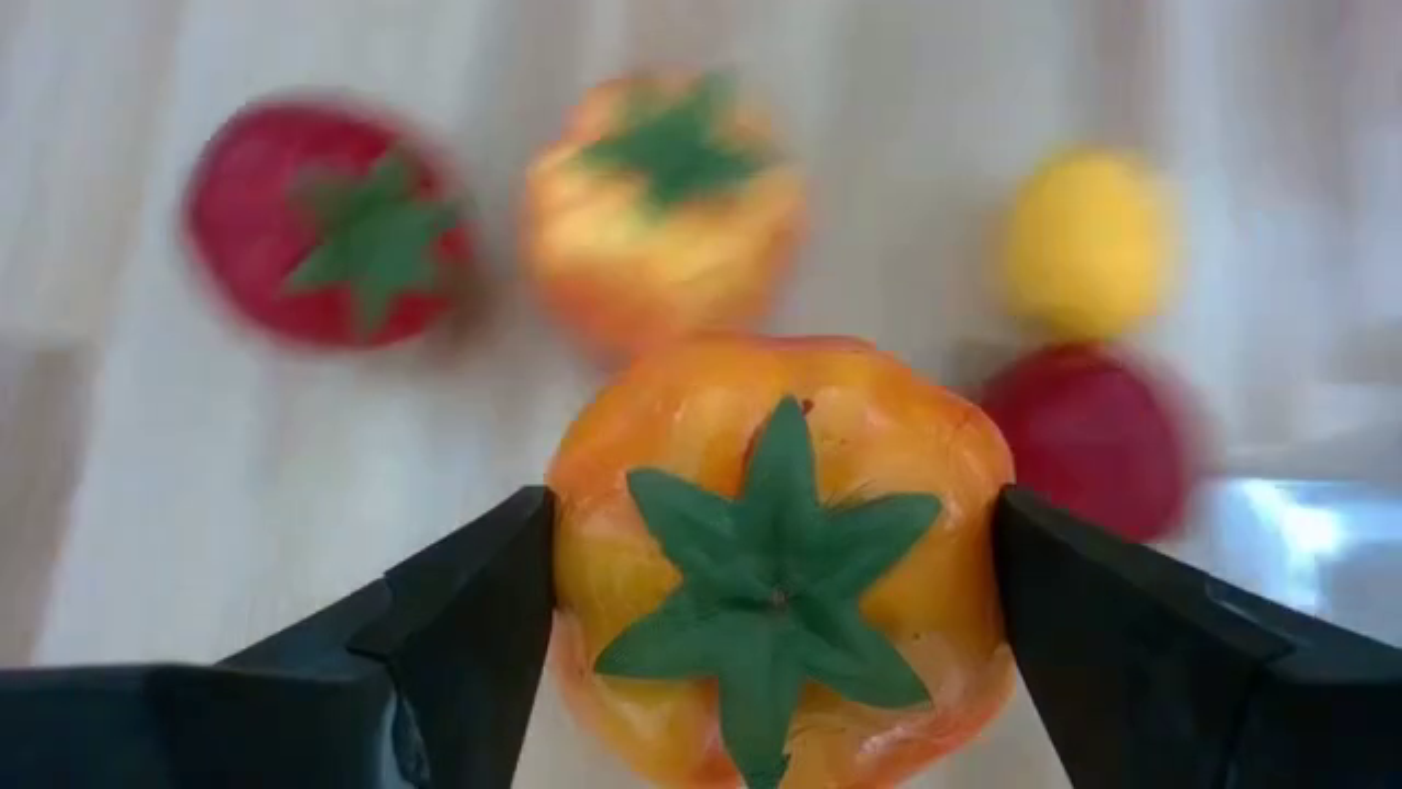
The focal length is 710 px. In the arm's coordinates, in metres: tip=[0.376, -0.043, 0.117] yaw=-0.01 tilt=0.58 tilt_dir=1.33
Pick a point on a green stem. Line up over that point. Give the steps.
Green stem: pixel (780, 557)
Going straight down, the gripper lands at: (773, 524)
Gap right in the picture ≈ -0.003 m
Gap up in the picture ≈ -0.005 m
Picture right, in the arm's axes = (cos(yaw), sin(yaw)) = (cos(-0.01), sin(-0.01)) = (1.000, -0.010)
Picture up, in the arm's axes = (-sin(yaw), cos(yaw)) = (0.010, 1.000)
Move = gap right × picture right + gap up × picture up = -0.003 × (1.000, -0.010) + (-0.005) × (0.010, 1.000) = (-0.003, -0.005) m
Goal = tip + move = (0.376, -0.043) + (-0.003, -0.005) = (0.373, -0.048) m
Length of the move = √((-0.003)² + (-0.005)²) = 0.006 m
Lined up before moving (within 0.02 m)? 0.006 < 0.02, so yes
